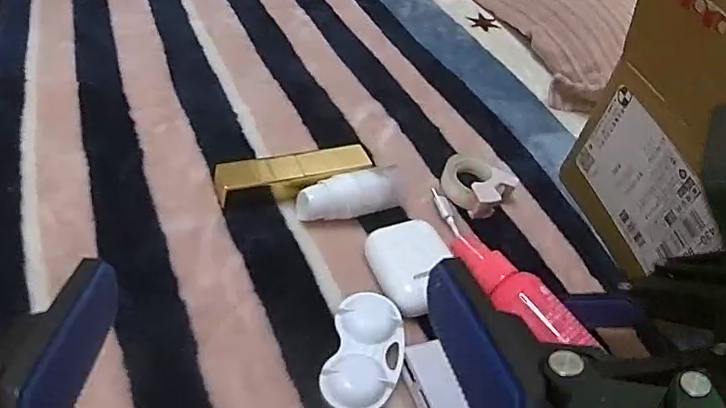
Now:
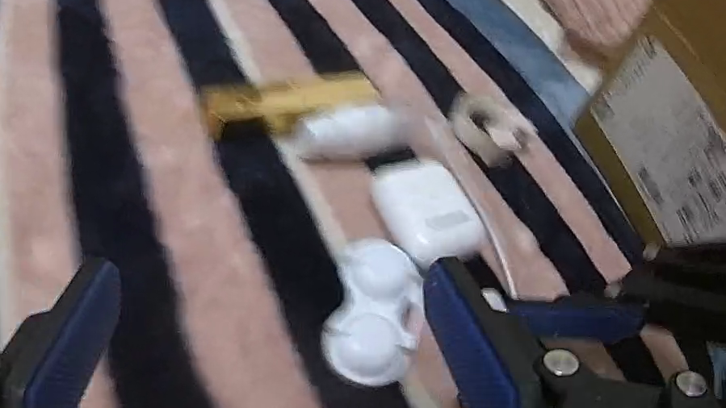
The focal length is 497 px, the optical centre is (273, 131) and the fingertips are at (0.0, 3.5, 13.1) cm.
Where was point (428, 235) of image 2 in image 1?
[414, 285]
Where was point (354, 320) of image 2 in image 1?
[343, 360]
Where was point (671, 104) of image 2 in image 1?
[645, 148]
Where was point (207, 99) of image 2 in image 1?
[217, 171]
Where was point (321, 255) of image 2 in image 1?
[319, 306]
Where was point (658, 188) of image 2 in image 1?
[638, 229]
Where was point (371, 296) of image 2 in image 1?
[360, 340]
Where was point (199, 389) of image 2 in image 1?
out of view
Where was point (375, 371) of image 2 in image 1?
[362, 403]
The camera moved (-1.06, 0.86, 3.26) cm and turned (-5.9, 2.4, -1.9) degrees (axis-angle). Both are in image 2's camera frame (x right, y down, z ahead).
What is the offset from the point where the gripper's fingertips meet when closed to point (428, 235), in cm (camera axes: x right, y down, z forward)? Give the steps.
Match in image 1: (414, 285)
Lens distortion: small
Without the rotation = (414, 285) rotated by (5.9, -2.4, 1.9) degrees = (384, 233)
Shift in x = 384 - 428 = -44 px
Pixels from centre = 384 - 273 = 111 px
Depth = (focal length * move right - pixels from centre * move ahead) / shift = (497 * (-1.06) - 111 * 3.26) / (-44) = (-526.82 - 361.86) / (-44) = -888.68 / (-44) = 20.2 cm
Right of the camera ≈ 6.6 cm
Down from the camera ≈ 4.5 cm
Offset = (right, down, depth) - fingertips = (6.6, 4.5, 20.2) - (0.0, 3.5, 13.1) = (6.6, 1.0, 7.1) cm
If I closed now, would that point be between the fingertips? no
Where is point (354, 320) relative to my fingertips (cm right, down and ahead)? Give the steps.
Match in image 1: (343, 360)
Lens distortion: large, but it mostly cancels out here
Without the rotation = (343, 360) rotated by (5.9, -2.4, 1.9) degrees = (313, 301)
Shift in x = 313 - 354 = -41 px
Pixels from centre = 313 - 273 = 40 px
Depth = (focal length * move right - pixels from centre * move ahead) / shift = (497 * (-1.06) - 40 * 3.26) / (-41) = (-526.82 - 130.4) / (-41) = -657.22 / (-41) = 16.0 cm
Right of the camera ≈ 2.8 cm
Down from the camera ≈ 6.5 cm
Offset = (right, down, depth) - fingertips = (2.8, 6.5, 16.0) - (0.0, 3.5, 13.1) = (2.8, 3.0, 2.9) cm
If I closed now, would that point be between the fingertips? no
